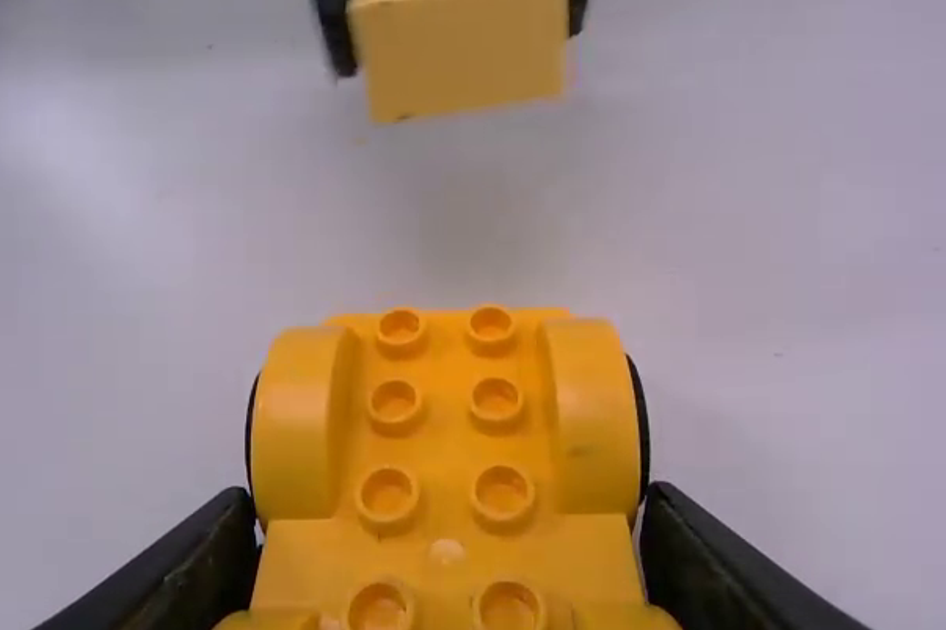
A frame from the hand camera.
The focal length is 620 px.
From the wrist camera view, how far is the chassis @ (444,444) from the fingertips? I'd put it at 1.3 centimeters.
